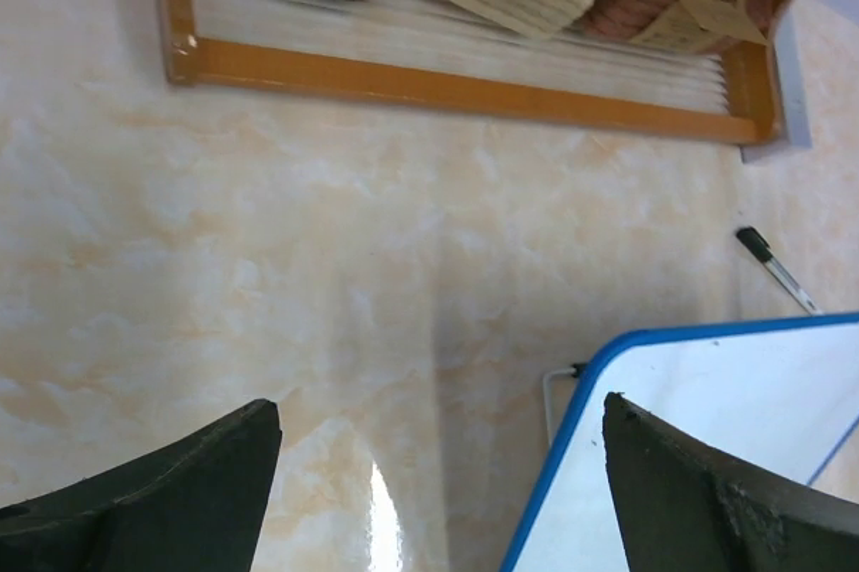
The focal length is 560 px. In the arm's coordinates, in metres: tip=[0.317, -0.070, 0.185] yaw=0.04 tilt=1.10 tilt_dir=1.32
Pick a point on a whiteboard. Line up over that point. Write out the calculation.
Whiteboard: pixel (774, 392)
Where the gripper would land: (287, 420)
Error right in the image ~ 0.237 m
Error up in the image ~ 0.014 m
Image right, in the arm's axes = (cos(yaw), sin(yaw)) = (cos(0.04), sin(0.04)) = (0.999, 0.040)
Image up, in the arm's axes = (-sin(yaw), cos(yaw)) = (-0.040, 0.999)
Move = error right * image right + error up * image up = 0.237 * (0.999, 0.040) + 0.014 * (-0.040, 0.999) = (0.236, 0.023) m
New position = tip + move = (0.317, -0.070) + (0.236, 0.023) = (0.553, -0.047) m
Length of the move = sqrt(0.236**2 + 0.023**2) = 0.237 m
Already lined up (within 0.02 m)? 0.237 >= 0.02, so no
